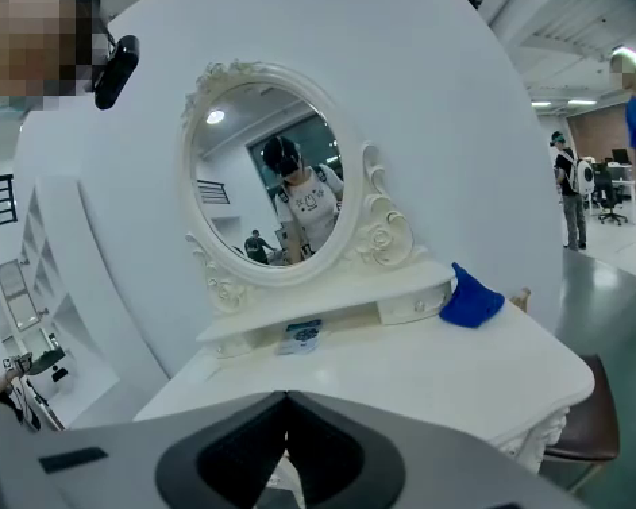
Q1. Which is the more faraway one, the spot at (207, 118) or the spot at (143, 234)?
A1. It's the spot at (143, 234).

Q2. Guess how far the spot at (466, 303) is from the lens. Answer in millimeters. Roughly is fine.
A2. Maybe 379 millimetres.

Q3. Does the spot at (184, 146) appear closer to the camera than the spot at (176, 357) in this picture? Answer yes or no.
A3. yes

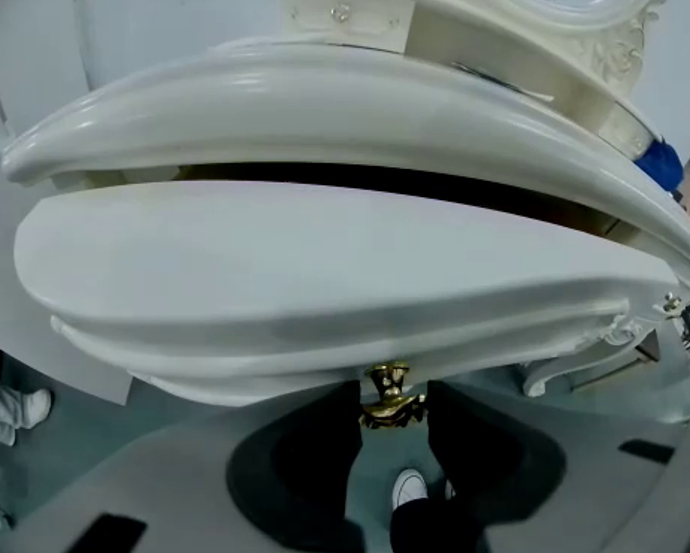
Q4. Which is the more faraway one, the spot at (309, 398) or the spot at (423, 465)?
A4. It's the spot at (423, 465).

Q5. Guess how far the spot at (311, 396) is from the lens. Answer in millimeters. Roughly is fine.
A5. Maybe 79 millimetres.

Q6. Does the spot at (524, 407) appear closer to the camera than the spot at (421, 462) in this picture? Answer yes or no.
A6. yes

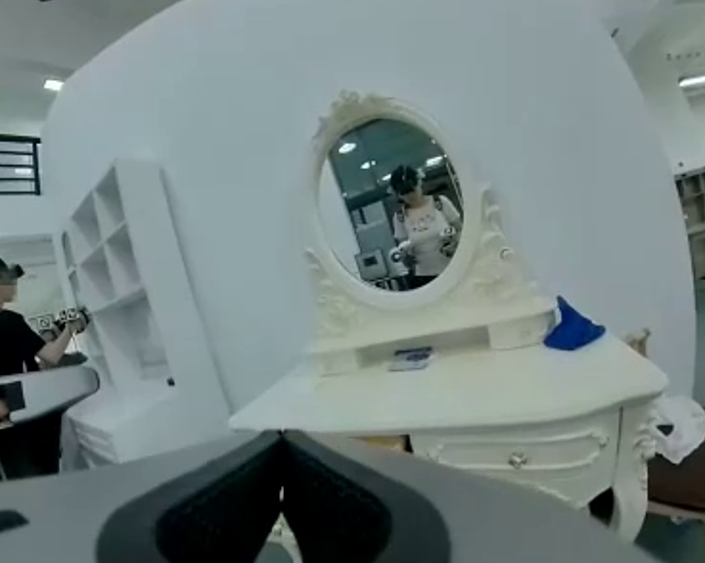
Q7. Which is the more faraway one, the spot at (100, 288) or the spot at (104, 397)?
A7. It's the spot at (100, 288).

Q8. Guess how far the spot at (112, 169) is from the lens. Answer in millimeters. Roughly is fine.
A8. Maybe 1038 millimetres.

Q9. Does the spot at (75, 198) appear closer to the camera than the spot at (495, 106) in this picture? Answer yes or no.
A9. no

